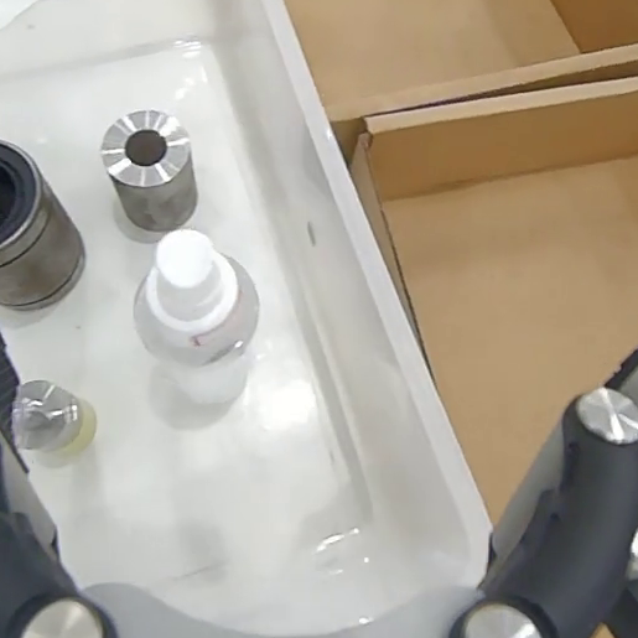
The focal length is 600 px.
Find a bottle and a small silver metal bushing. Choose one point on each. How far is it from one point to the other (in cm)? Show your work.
Bottle: pixel (200, 348), depth ≈ 18.2 cm
Small silver metal bushing: pixel (145, 149), depth ≈ 26.7 cm
Offset across the image ≈ 8.4 cm
Depth offset = 26.7 − 18.2 = 8.5 cm
Straight-line distance = √(offset across the image² + depth offset²) = √(8.4² + 8.5²) = 12.0 cm
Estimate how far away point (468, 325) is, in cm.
28.9
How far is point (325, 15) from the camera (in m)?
0.355
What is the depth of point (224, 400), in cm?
27.3
